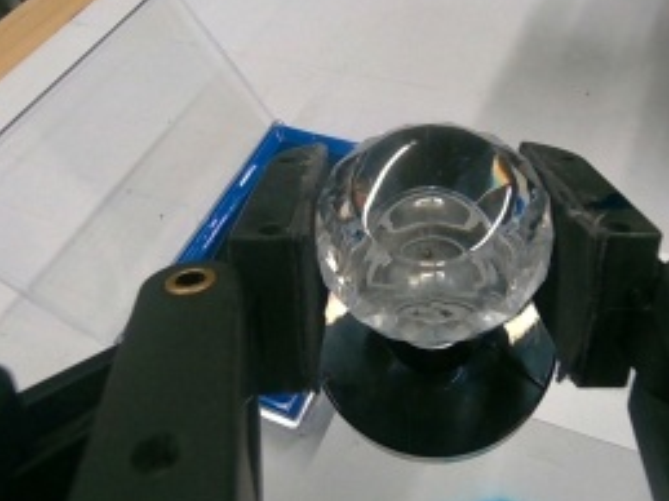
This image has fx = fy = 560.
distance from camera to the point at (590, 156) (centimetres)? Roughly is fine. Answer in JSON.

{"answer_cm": 26}

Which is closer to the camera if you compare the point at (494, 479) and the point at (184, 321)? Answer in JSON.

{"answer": "point at (184, 321)"}

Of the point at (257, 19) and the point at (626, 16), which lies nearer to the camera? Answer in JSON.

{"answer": "point at (626, 16)"}

